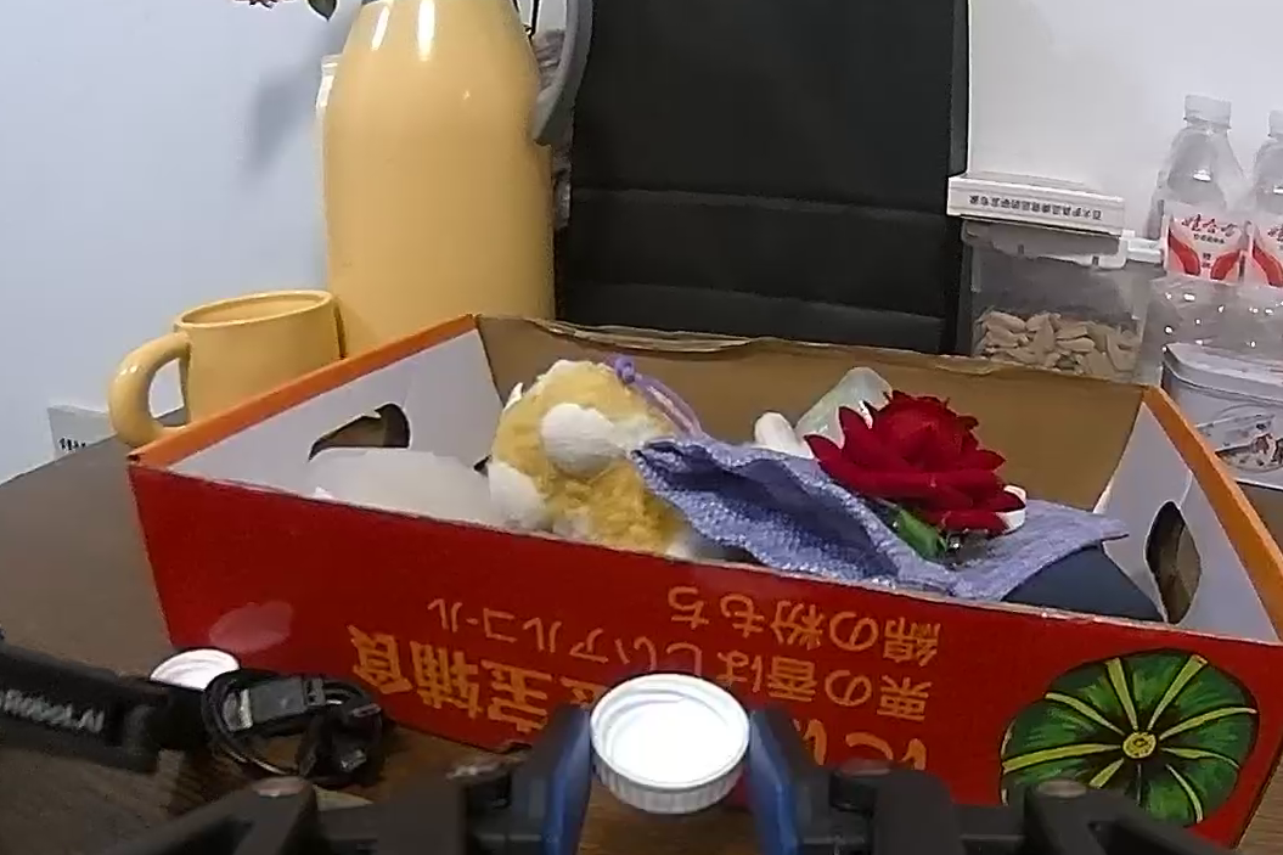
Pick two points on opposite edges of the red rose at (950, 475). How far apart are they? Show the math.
True size: about 5.5 cm
Endpoints: (838, 413), (1013, 510)
Apparent size = sqrt((1013 - 838)^2 + (510 - 413)^2) = 200 px
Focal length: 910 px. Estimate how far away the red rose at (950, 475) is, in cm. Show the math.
Distance = focal length * true size / apparent size = 910 * 5.5 / 200 = 25.0 cm
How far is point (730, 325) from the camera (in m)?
0.569
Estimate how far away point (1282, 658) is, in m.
0.157
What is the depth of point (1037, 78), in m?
0.534
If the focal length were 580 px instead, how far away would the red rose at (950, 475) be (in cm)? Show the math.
Distance = focal length * true size / apparent size = 580 * 5.5 / 200 = 15.9 cm
